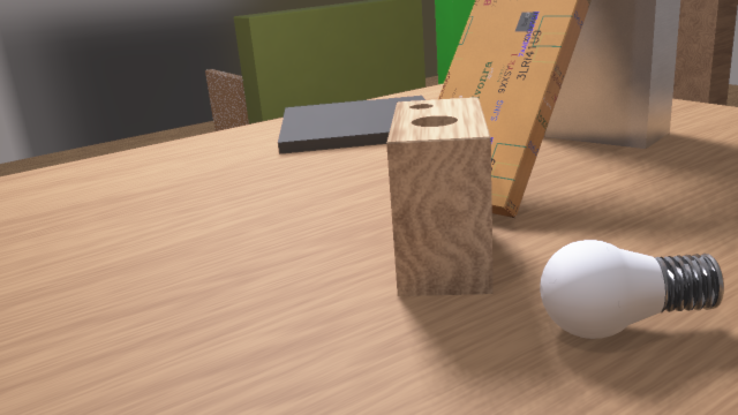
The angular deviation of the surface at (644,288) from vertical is 22°.
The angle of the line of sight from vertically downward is 70°.
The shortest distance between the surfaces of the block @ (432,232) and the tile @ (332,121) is 14.3 centimeters.
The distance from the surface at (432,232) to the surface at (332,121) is 25.5 centimeters.
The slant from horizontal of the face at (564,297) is 79°.
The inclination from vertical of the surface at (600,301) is 14°.
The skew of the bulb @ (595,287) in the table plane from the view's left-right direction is 1°.
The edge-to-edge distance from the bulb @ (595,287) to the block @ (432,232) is 2.3 centimeters.
